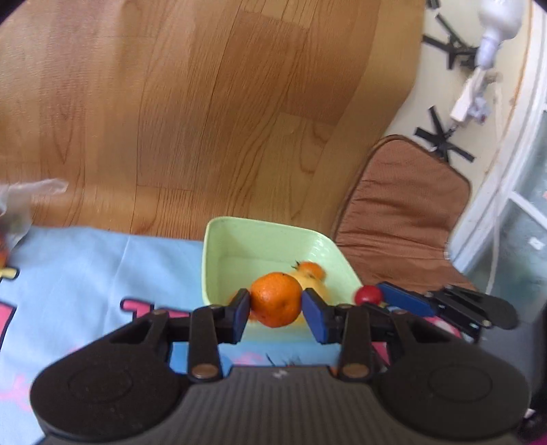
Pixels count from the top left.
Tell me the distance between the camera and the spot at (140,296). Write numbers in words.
two hundred thirty-three millimetres
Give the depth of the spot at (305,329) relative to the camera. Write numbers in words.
two hundred sixteen millimetres
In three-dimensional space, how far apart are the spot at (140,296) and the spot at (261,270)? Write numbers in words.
one hundred sixty-one millimetres
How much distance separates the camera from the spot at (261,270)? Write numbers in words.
three hundred thirty-six millimetres
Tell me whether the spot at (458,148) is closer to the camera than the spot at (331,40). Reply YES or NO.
NO
